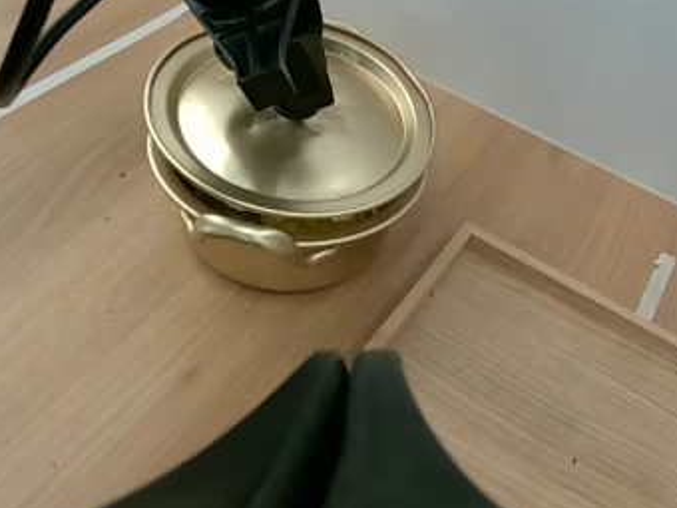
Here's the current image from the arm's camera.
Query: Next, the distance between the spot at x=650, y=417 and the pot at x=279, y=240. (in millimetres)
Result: 235
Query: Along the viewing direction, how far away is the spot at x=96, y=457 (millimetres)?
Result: 405
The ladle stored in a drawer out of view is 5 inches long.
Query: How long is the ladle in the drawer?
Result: 5 inches
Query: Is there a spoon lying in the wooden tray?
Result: No, there isn't.
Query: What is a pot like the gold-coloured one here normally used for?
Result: It is normally used for cooking food such as noodles or soup.
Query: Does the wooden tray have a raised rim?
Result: Yes, the tray has a raised rim along its edges.
